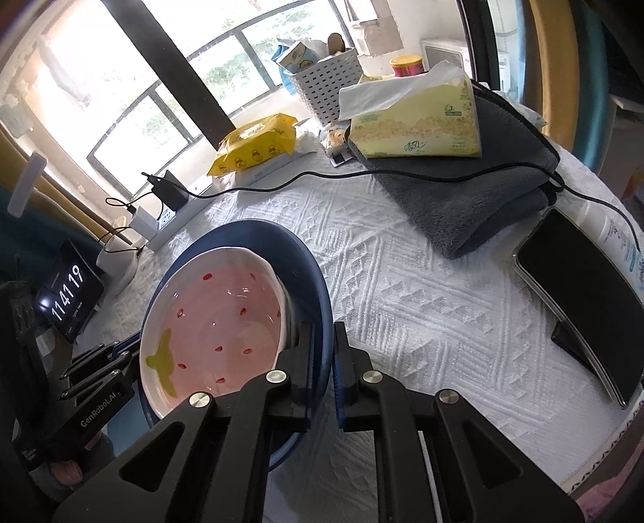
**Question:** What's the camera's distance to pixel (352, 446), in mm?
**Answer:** Looks like 136 mm.

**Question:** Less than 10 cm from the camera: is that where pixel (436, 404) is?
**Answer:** Yep.

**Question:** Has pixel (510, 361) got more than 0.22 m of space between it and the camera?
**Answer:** Nope.

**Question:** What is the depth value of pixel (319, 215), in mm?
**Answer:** 262 mm or so.

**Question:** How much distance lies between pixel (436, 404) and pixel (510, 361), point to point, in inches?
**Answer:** roughly 4.3 in

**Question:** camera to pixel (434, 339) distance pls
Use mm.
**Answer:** Pixel (434, 339) sits about 152 mm away.

